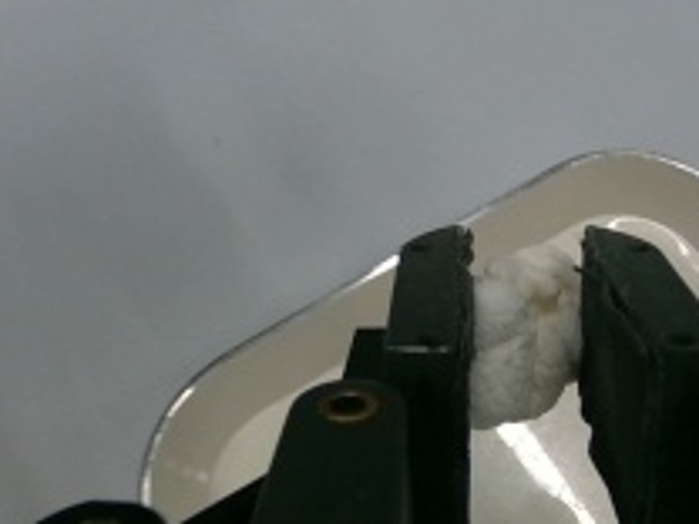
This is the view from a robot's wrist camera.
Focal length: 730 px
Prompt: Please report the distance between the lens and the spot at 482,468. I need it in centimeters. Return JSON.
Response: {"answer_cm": 16.0}

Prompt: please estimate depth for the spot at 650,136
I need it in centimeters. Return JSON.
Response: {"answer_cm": 20.2}

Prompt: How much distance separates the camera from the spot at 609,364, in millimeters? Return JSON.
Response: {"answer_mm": 82}

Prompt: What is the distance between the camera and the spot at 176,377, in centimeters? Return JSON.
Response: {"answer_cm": 19.2}

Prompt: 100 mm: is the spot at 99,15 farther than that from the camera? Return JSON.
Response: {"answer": true}

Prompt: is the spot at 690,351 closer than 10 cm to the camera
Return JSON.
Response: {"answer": true}

